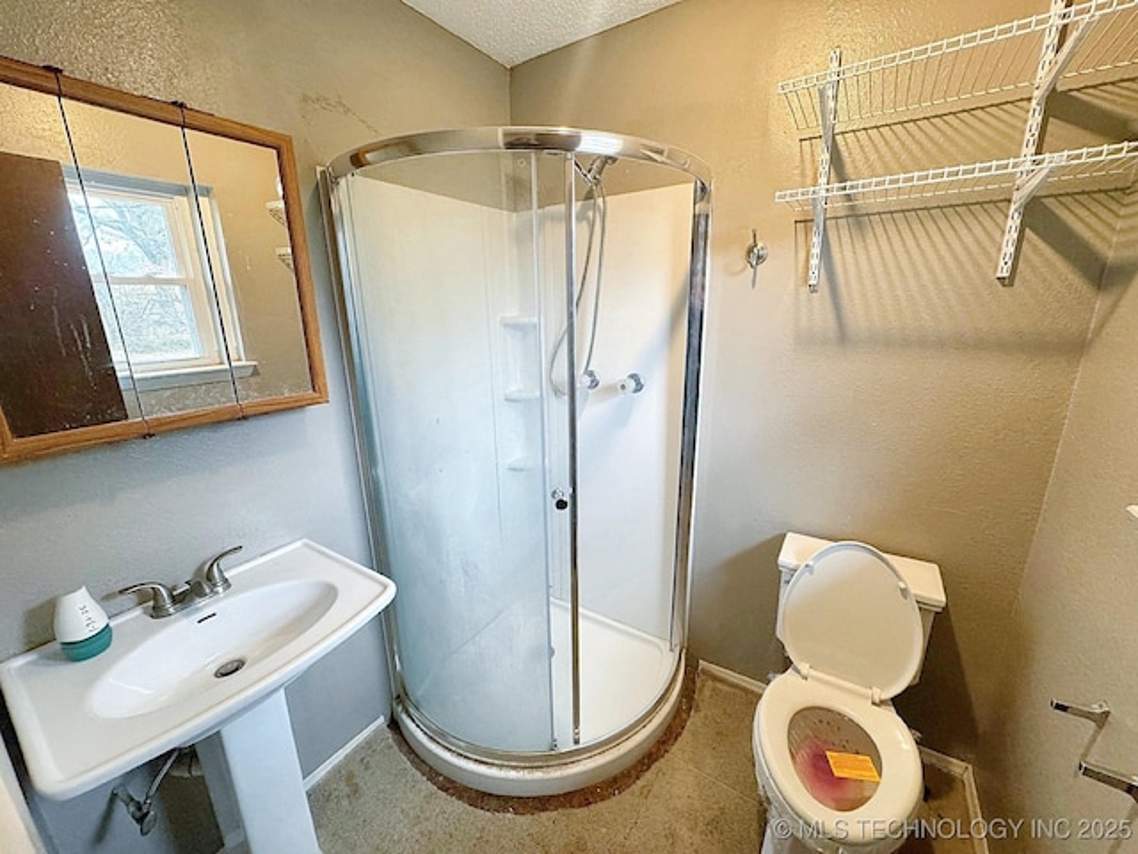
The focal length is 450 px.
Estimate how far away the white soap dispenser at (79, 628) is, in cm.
93.5
